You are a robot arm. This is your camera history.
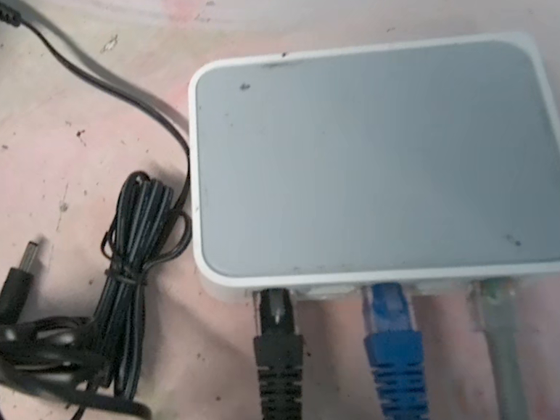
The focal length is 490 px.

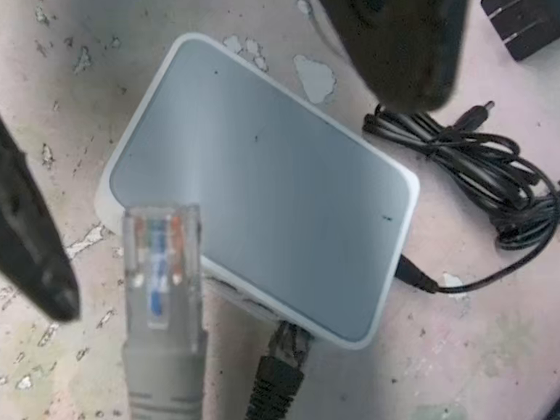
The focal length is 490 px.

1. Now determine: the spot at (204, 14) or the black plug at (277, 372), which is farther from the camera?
The spot at (204, 14)
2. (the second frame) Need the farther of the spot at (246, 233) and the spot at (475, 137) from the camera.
The spot at (475, 137)
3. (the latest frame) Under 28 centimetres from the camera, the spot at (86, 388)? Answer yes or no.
Yes
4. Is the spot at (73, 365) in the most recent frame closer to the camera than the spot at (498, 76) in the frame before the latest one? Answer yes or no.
Yes
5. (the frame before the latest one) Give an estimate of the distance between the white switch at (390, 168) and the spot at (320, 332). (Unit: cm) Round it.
5 centimetres
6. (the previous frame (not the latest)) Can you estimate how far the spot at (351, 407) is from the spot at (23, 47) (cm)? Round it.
17 centimetres
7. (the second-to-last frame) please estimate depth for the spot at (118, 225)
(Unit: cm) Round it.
15 centimetres
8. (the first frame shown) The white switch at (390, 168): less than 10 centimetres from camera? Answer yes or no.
No
